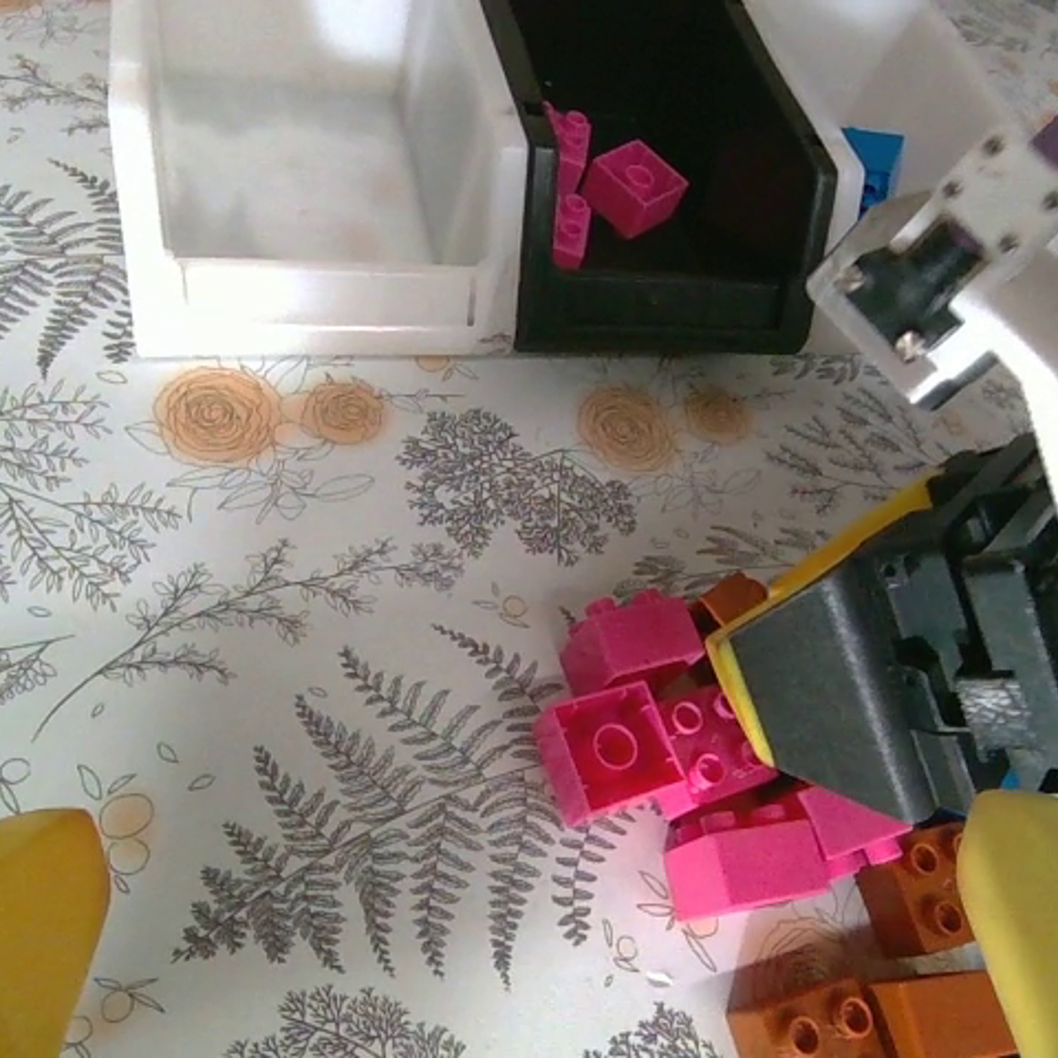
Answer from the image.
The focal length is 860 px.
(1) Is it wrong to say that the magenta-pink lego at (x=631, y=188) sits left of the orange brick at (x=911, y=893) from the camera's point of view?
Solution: no
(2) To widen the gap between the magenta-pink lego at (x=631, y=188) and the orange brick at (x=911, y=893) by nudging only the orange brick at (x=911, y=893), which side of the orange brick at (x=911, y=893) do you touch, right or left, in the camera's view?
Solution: left
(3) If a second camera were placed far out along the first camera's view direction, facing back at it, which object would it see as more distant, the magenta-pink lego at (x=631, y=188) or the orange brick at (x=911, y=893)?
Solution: the orange brick
